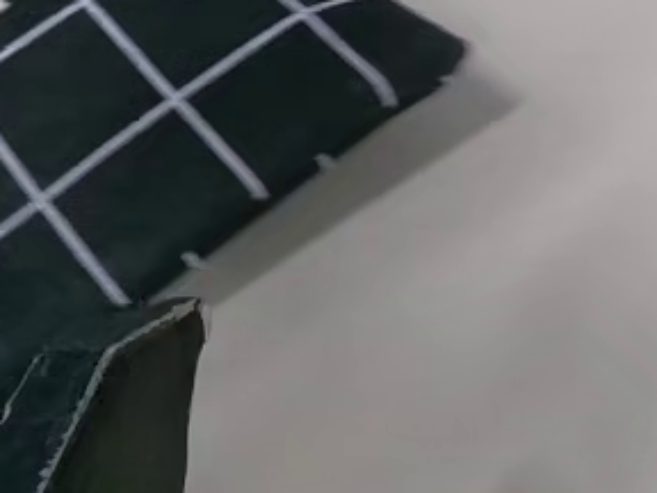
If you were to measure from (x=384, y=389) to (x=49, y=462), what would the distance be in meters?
0.116

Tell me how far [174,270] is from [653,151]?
4.34 inches

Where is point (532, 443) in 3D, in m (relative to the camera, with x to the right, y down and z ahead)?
(0.038, 0.037, 0.164)

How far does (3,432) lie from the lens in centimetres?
6.9

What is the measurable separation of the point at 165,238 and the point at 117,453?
4.74 inches

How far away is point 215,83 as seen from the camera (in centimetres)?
21.3

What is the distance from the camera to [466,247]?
0.639 ft

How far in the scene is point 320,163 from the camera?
0.652 ft

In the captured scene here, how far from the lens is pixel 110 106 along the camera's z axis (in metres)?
0.215

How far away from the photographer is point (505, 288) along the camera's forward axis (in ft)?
0.614

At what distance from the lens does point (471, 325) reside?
0.183 m

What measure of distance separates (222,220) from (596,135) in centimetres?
8.8

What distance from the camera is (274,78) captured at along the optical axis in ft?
0.692

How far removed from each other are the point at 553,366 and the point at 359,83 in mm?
79

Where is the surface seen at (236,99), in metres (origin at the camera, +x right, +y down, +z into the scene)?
(-0.021, -0.034, 0.209)

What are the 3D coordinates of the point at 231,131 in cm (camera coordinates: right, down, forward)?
(-2.1, -2.6, 20.4)

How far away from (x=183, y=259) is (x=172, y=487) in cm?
10.6

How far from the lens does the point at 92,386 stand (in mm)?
73
